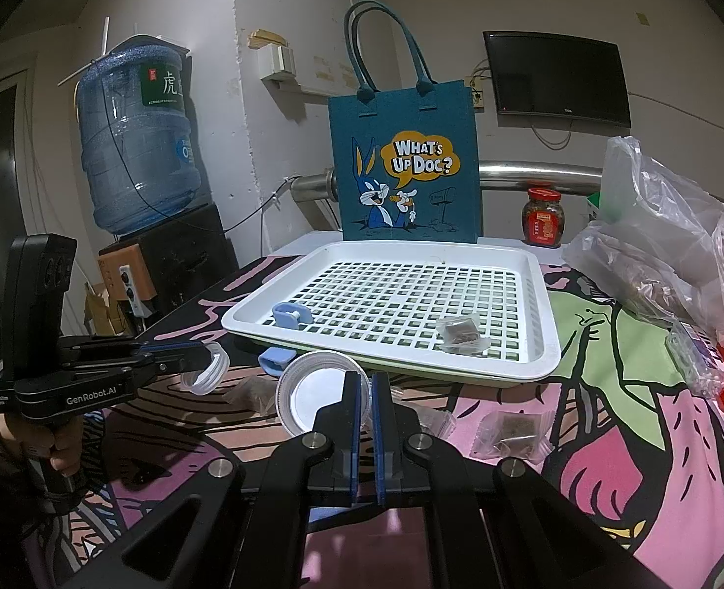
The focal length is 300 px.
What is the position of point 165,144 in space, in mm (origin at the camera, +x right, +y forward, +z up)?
(-372, 434, 286)

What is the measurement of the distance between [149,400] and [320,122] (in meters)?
0.80

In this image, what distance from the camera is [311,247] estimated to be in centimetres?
61.5

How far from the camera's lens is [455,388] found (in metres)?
0.22

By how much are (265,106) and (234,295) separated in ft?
1.45

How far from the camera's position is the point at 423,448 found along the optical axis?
7.2 centimetres

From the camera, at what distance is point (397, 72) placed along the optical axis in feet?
4.34

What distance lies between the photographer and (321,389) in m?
0.14

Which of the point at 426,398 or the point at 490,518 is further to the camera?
the point at 426,398

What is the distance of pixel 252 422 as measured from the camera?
21.1 cm

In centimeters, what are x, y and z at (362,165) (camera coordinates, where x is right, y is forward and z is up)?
(0.1, 52.5, 23.8)

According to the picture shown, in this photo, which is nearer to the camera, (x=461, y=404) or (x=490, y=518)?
(x=490, y=518)

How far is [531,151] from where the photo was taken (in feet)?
4.16

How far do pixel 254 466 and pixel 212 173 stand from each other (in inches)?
28.40

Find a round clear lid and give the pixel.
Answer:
(312,395)

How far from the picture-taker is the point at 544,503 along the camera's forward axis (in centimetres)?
4.6

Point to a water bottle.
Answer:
(135, 144)

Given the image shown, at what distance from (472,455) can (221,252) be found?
2.083ft

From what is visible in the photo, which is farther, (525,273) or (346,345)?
(525,273)
